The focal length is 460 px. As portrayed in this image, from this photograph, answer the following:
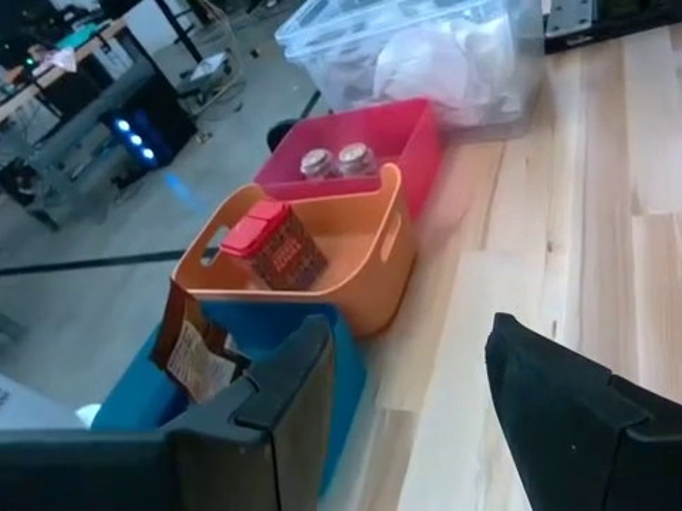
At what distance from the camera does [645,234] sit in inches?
12.92

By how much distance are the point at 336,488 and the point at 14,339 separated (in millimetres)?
2999

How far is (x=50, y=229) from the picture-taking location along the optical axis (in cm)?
369.9

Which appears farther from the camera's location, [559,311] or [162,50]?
[162,50]

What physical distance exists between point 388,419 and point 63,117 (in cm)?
386.5

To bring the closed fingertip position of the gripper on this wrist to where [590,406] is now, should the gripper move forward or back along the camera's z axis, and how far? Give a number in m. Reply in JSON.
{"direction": "back", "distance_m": 0.047}

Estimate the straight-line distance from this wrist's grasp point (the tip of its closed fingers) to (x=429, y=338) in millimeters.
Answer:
255

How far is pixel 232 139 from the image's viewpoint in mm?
3396

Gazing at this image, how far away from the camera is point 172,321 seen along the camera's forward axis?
31.9 cm

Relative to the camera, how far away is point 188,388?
319 millimetres

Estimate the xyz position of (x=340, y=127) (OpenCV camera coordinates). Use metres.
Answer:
(0.000, -0.156, 0.563)

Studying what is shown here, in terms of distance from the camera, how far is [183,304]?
13.16 inches

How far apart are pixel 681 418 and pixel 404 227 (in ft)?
1.10

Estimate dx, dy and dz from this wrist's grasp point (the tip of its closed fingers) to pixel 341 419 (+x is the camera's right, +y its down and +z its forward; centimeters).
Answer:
(-1.5, 9.4, 21.2)

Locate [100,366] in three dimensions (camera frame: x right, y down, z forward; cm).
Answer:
(-106.7, 49.6, 208.8)

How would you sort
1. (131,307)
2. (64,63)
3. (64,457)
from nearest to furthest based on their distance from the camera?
(64,457) → (131,307) → (64,63)

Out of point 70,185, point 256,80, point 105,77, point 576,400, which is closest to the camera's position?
point 576,400

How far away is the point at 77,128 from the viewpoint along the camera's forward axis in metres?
3.34

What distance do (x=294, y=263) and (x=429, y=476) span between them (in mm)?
223

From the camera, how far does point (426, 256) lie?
418mm

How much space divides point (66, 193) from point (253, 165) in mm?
1502

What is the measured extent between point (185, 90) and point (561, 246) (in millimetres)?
4343

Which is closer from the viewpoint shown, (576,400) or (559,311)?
(576,400)

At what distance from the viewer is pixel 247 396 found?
0.07 meters

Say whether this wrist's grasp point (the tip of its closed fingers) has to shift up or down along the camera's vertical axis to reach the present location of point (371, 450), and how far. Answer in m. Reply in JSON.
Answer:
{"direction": "down", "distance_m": 0.114}

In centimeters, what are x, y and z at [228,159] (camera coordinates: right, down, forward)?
(-75.3, -64.3, 314.1)
